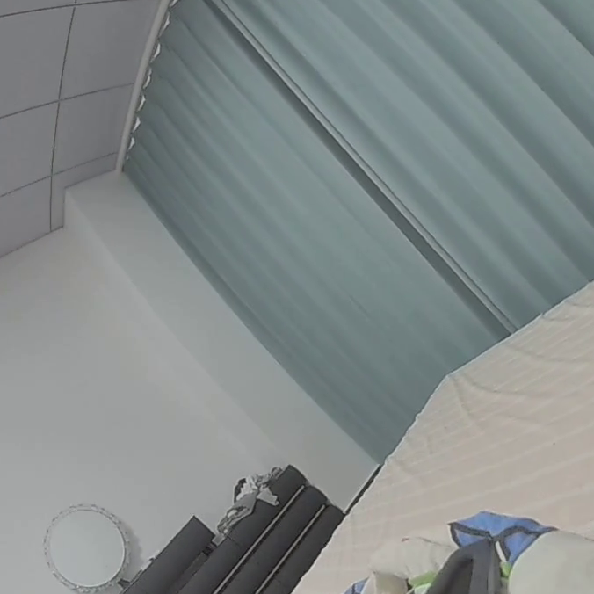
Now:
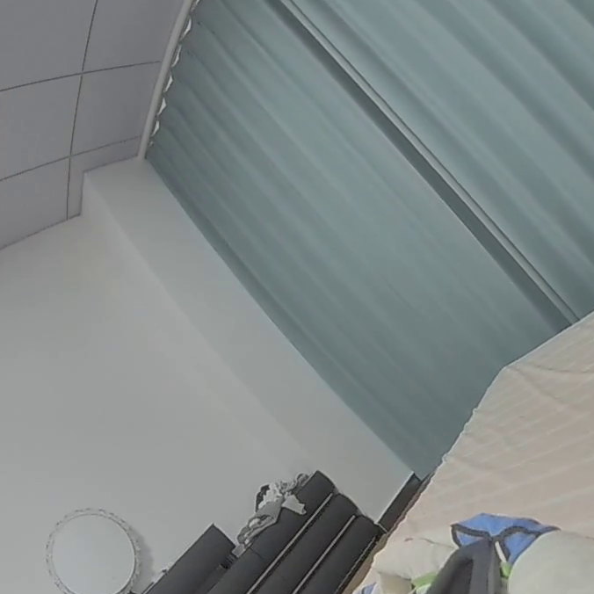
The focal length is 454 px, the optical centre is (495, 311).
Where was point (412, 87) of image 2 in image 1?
[360, 118]
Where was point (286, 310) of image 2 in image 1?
[258, 316]
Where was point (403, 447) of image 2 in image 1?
[369, 443]
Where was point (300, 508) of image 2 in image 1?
[273, 499]
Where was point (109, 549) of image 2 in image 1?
[102, 541]
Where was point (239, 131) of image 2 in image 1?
[208, 151]
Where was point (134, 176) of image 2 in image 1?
[113, 188]
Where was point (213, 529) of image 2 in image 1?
[194, 520]
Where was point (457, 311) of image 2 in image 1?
[409, 321]
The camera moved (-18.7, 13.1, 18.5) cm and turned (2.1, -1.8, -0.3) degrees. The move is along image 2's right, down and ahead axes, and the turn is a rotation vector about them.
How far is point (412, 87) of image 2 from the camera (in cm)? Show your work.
Match in image 1: (360, 118)
Lens distortion: too large to triangulate
Depth: about 171.2 cm
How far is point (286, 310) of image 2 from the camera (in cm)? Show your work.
Match in image 1: (258, 316)
Lens distortion: too large to triangulate
Depth: about 261.4 cm
